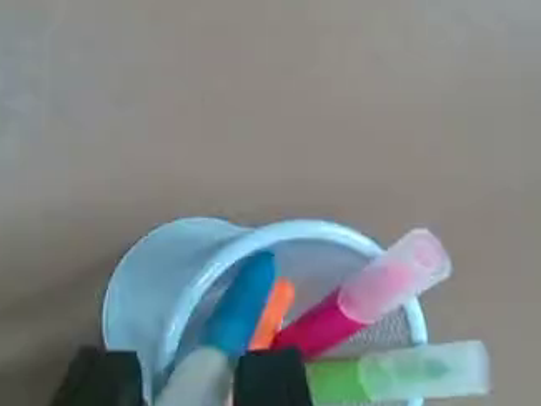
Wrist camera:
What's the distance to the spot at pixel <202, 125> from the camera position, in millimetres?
275 millimetres
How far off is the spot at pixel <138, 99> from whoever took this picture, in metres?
0.263 metres
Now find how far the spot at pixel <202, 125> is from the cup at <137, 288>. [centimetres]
7.6 centimetres
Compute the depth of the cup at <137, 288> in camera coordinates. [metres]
0.244 metres
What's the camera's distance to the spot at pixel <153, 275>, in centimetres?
24.0 centimetres
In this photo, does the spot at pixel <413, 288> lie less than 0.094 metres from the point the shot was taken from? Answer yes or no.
no
